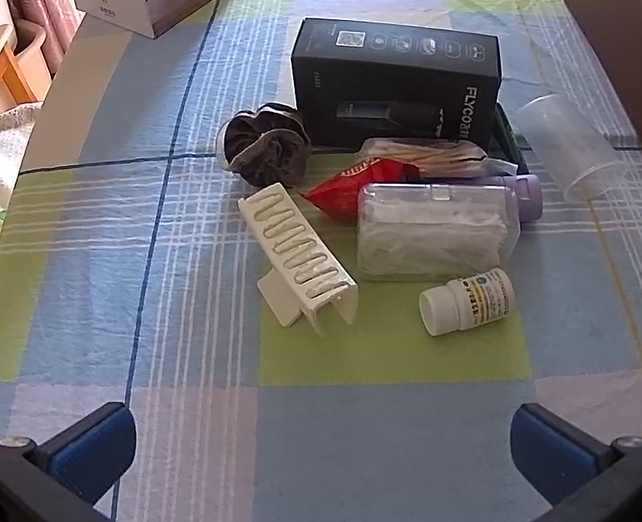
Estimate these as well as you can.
Question: Need depth of pixel (287, 485) from the camera.
Answer: Approximately 26.8 centimeters

Question: hey which is further back, pixel (181, 203) or pixel (306, 270)
Answer: Pixel (181, 203)

Question: Camera distance of pixel (385, 53)?
Answer: Approximately 32.8 centimeters

Question: how far away is pixel (297, 120) from the camera in this shot
Answer: Approximately 34.7 centimeters

Question: How long would a straight line from pixel (418, 71) to pixel (297, 120) be?
Answer: Approximately 8.0 centimeters

